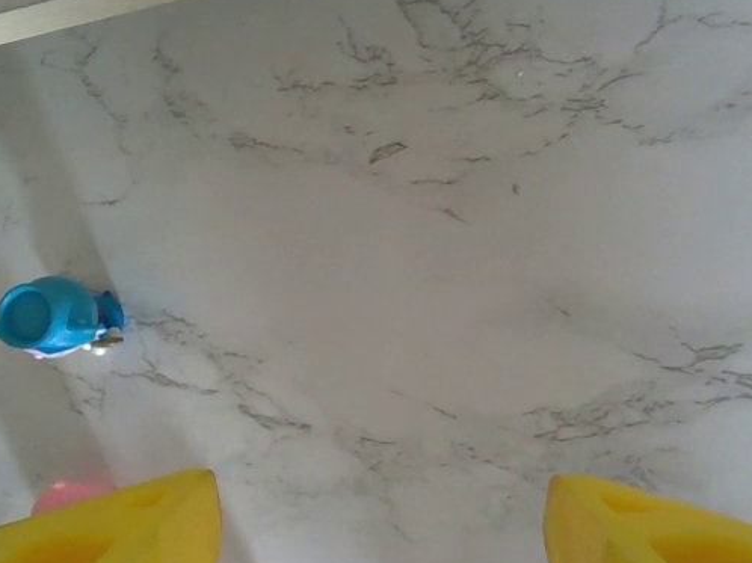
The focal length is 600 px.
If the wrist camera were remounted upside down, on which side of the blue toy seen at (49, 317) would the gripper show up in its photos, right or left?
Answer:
Left.
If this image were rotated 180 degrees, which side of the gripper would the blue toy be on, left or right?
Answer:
Right.
